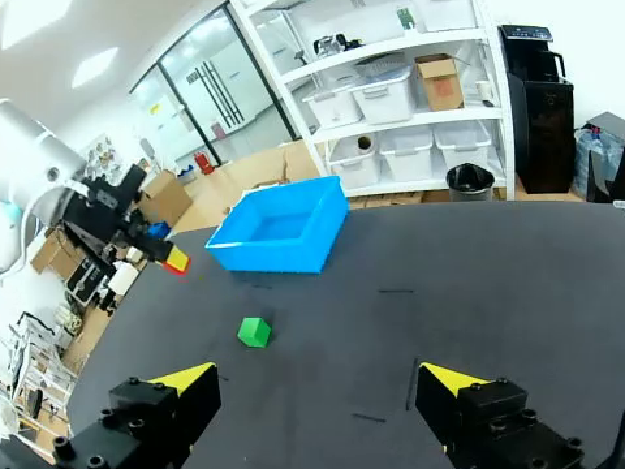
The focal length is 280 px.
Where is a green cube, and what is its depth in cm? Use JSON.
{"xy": [254, 331], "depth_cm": 34.8}
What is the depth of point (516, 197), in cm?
130.0
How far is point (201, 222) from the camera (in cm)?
263.2
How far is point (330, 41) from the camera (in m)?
1.041
